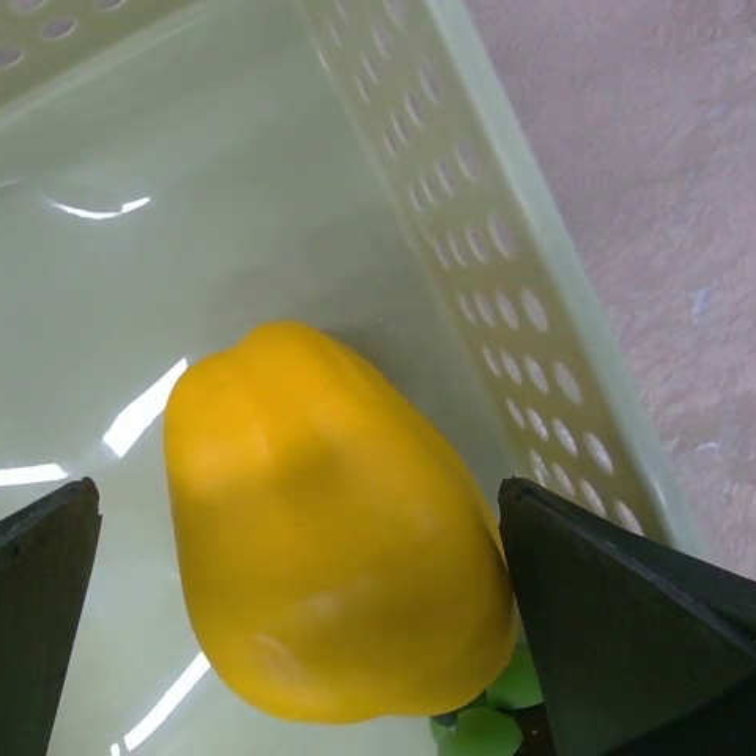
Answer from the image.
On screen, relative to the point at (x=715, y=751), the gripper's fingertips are higher.
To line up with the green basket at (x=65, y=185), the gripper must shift left.
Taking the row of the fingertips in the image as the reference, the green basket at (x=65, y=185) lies above it.
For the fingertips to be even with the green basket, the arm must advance 0.087 m.
